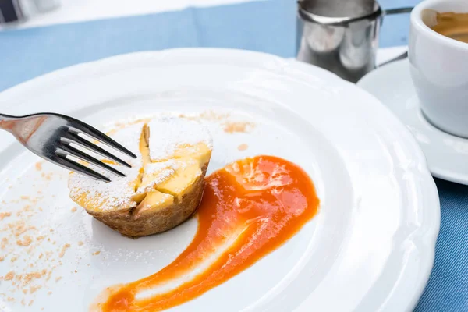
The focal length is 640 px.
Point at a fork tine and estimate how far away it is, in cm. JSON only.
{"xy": [85, 158], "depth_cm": 32.1}
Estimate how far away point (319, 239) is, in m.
0.31
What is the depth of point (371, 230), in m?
0.30
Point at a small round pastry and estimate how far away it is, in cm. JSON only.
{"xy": [150, 178], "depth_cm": 32.4}
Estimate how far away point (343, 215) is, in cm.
31.6
